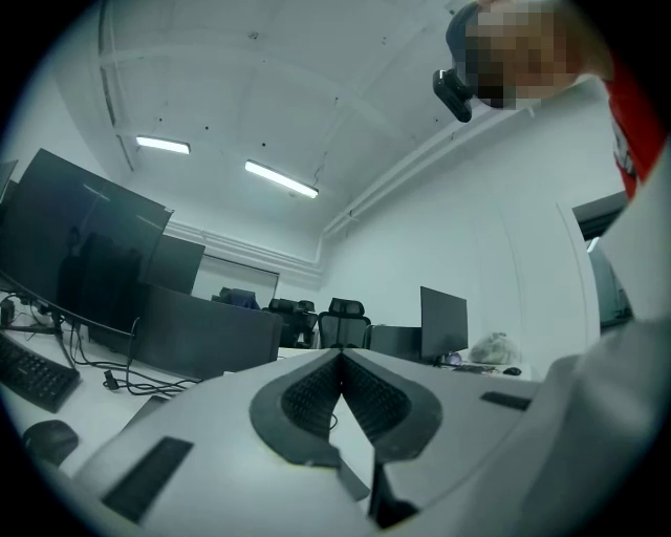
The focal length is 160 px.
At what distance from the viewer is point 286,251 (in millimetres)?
3527

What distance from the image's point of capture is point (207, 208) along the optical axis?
276.3cm

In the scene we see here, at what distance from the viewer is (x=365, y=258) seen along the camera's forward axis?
2577 mm

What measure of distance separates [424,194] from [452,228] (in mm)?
692

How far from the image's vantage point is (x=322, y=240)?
3420mm

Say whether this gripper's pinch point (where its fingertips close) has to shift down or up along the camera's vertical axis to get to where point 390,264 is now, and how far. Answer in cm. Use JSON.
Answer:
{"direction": "up", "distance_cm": 9.1}

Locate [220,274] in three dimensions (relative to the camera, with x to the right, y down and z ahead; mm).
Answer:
(-2502, 145, 2980)

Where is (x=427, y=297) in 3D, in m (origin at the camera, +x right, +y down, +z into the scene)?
(0.470, 0.154, 0.746)

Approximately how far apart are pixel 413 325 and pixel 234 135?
3.72 metres

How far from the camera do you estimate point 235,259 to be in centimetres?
313.3

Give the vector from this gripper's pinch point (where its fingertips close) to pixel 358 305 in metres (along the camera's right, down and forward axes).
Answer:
(0.204, 0.321, 1.403)

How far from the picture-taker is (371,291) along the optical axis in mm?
2239

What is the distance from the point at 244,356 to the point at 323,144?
8.821 ft

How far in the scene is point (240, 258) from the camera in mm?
3174

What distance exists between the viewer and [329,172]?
2532 mm

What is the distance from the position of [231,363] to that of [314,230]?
3738mm

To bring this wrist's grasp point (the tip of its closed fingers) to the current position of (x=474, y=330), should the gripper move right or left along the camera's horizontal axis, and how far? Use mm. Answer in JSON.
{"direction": "right", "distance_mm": 1140}

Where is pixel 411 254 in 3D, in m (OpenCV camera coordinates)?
(0.917, -0.162, 1.819)

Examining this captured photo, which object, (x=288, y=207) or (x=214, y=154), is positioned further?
(x=288, y=207)

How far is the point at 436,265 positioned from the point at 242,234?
3.55 m

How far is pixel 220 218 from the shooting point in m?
2.90

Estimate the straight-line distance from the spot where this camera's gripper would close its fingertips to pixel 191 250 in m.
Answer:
0.72

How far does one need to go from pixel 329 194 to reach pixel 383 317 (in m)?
2.48

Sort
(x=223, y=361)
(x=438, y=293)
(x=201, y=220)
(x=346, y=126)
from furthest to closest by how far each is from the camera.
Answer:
(x=201, y=220), (x=346, y=126), (x=438, y=293), (x=223, y=361)

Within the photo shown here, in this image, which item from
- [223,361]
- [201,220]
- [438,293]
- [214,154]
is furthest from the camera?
[201,220]

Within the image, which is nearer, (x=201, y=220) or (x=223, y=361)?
(x=223, y=361)

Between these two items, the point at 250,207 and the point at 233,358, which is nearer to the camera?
the point at 233,358
